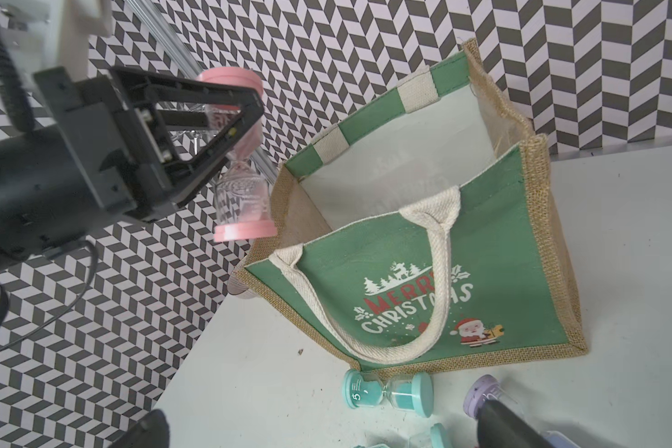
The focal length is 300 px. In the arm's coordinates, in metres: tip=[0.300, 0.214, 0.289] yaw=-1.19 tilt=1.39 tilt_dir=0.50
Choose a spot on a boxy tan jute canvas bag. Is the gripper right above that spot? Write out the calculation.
Boxy tan jute canvas bag: at (507, 257)
Going straight down, the gripper lands: below the image
Offset right in the image ≈ 0.102 m
Offset up in the image ≈ 0.142 m
Image right, in the arm's axes = (cos(yaw), sin(yaw)) = (cos(-1.19), sin(-1.19)) = (0.372, -0.928)
Image up, in the arm's axes = (-sin(yaw), cos(yaw)) = (0.928, 0.372)
Move = offset right * image right + offset up * image up = 0.102 * (0.372, -0.928) + 0.142 * (0.928, 0.372) = (0.170, -0.042) m
New position = tip + move = (0.300, 0.214) + (0.170, -0.042) = (0.470, 0.172) m
Length of the move = sqrt(0.170^2 + (-0.042)^2) = 0.175 m
Lined up (within 0.02 m)? 0.175 >= 0.02, so no
